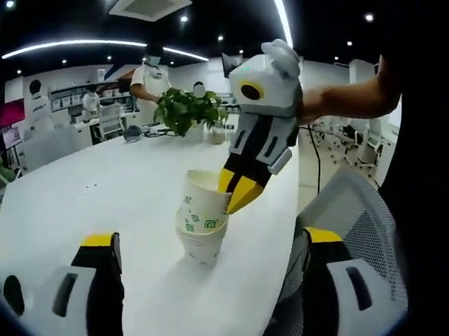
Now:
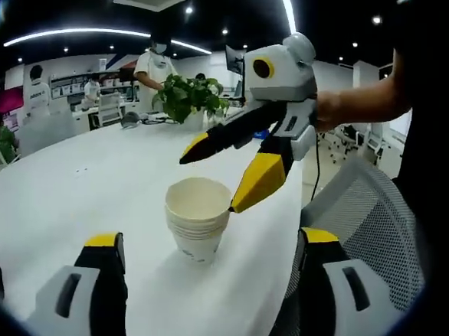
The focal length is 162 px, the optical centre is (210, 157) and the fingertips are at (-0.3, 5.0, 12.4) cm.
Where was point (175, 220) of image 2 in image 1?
[182, 228]
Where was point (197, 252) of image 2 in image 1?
[199, 256]
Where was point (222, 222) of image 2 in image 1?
[222, 228]
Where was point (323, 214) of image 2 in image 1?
[316, 219]
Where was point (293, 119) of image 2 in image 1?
[273, 142]
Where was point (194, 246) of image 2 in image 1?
[197, 250]
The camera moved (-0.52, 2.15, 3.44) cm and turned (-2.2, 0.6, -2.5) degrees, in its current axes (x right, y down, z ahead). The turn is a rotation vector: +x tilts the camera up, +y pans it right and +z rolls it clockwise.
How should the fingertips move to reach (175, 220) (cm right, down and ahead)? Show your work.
In image 1: (182, 228)
Lens distortion: small
Corrected for the turn = (182, 228) rotated by (2.2, -0.6, 2.5) degrees = (178, 220)
Parallax in x = 178 - 175 = 3 px, too small to triangulate
Depth by eye ≈ 15.0 cm
Right of the camera ≈ -3.4 cm
Down from the camera ≈ 6.2 cm
Offset = (right, down, depth) - fingertips = (-3.4, 6.2, 15.0) - (-0.3, 5.0, 12.4) = (-3.1, 1.2, 2.6) cm
If I closed now, would that point be between the fingertips? no
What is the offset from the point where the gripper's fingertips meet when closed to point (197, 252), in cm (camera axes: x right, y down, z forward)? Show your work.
In image 1: (199, 256)
Lens distortion: too large to triangulate
Depth by eye ≈ 17.2 cm
Right of the camera ≈ -1.6 cm
Down from the camera ≈ 11.6 cm
Offset = (right, down, depth) - fingertips = (-1.6, 11.6, 17.2) - (-0.3, 5.0, 12.4) = (-1.3, 6.6, 4.8) cm
If I closed now, would that point be between the fingertips? no
